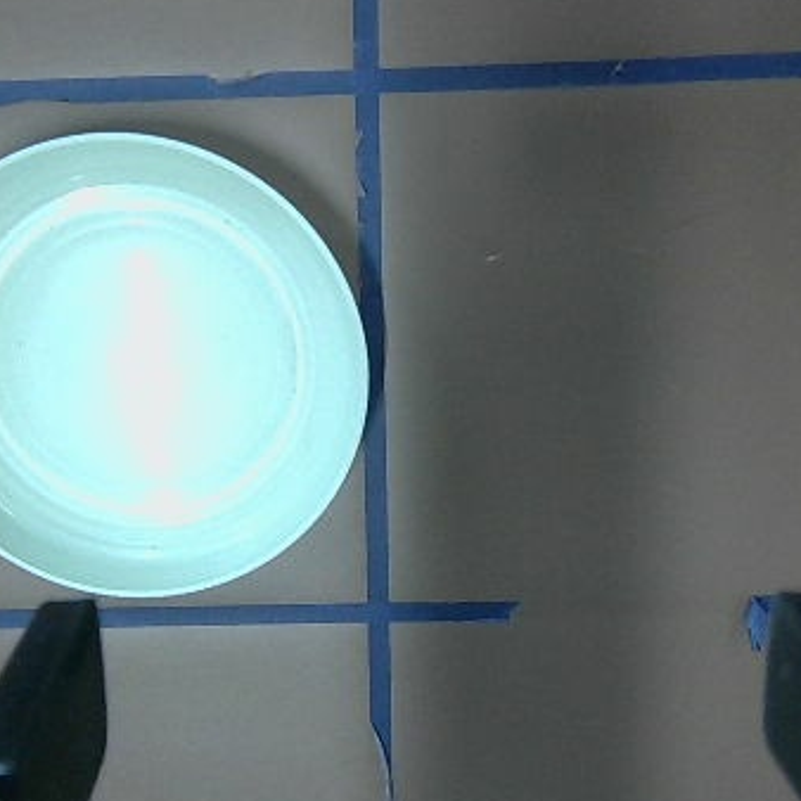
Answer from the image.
Query: Is the plate at pixel 126,344 leftward or rightward of the gripper?
Result: left
Query: How far does the camera sit from the plate at pixel 126,344? In centimeters, please.
Result: 47.2cm
